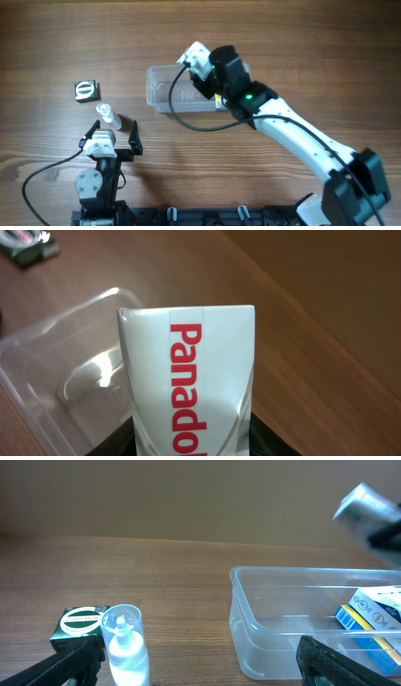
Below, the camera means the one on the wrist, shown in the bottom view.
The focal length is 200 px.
Q: Left or right: where is the blue-and-yellow box at [355, 622] relative to the jaws?
A: right
Q: Question for the scene: gripper goes 9.2 centimetres ahead in its facing direction — is the blue-and-yellow box at [355, 622] still beyond it?
A: yes
